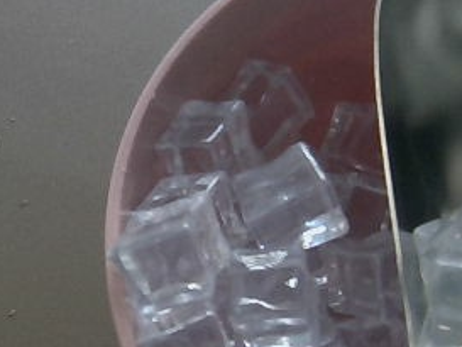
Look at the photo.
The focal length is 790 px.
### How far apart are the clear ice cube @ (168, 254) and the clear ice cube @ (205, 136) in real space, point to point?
0.046 m

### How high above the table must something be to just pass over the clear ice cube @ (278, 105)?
0.075 m

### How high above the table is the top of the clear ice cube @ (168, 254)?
0.094 m

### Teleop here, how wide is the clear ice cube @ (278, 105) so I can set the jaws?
0.028 m

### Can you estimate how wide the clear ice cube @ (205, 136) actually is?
0.021 m

